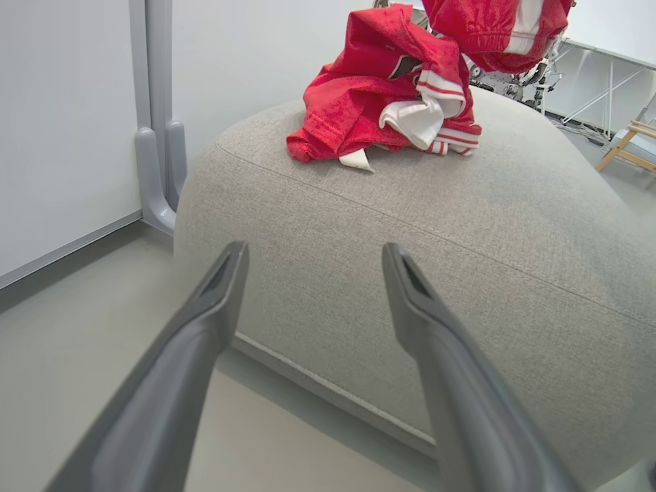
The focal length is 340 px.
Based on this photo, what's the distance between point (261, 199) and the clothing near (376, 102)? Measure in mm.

146mm

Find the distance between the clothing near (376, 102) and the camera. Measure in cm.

32.1cm

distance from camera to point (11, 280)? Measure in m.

0.437m

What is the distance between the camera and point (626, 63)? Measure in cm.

273.1cm

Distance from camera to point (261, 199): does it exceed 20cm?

Yes

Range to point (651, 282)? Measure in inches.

11.5in

